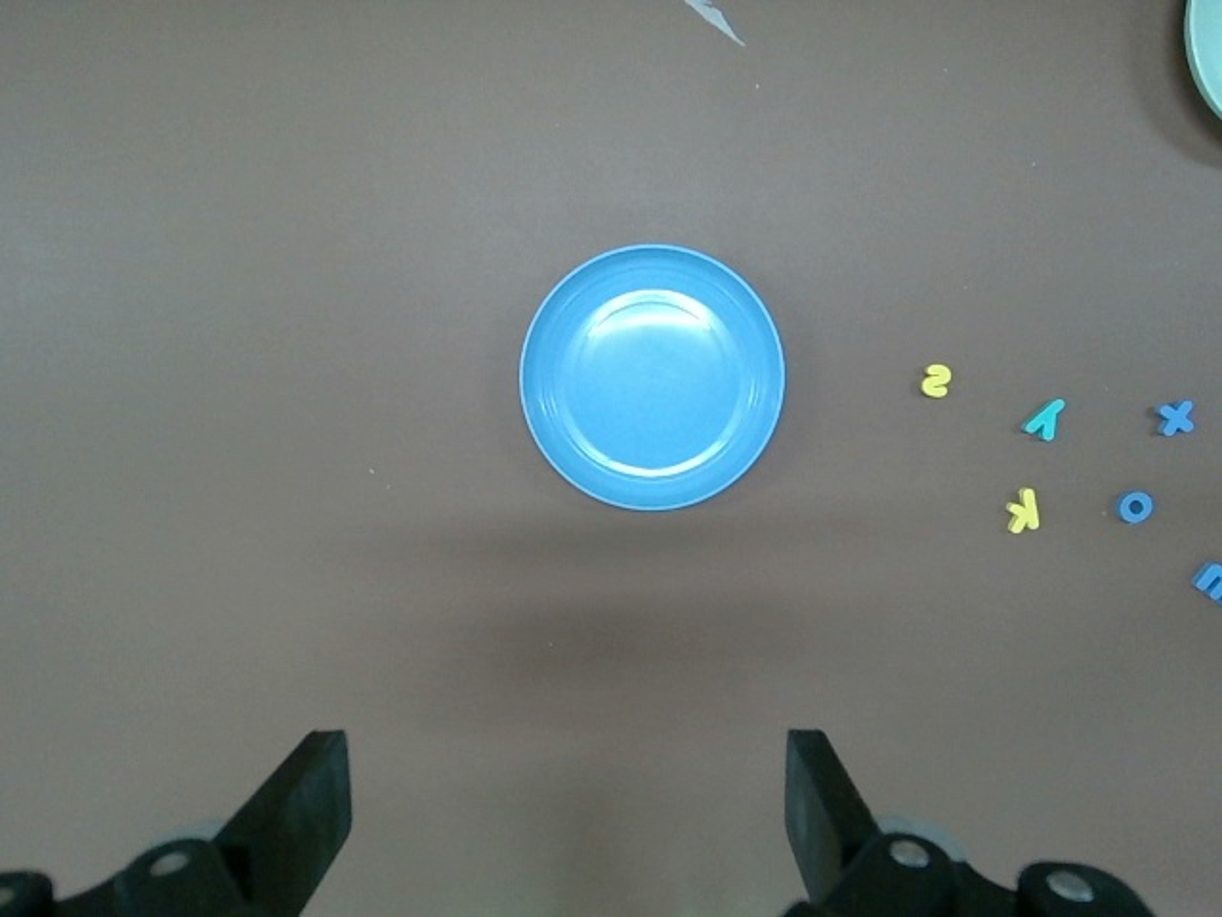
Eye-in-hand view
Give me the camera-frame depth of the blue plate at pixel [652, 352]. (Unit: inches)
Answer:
22.3
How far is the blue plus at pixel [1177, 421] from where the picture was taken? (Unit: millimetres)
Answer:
565
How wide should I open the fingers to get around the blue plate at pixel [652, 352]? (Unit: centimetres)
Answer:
19.7
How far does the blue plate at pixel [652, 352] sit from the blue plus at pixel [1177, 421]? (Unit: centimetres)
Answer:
40.8
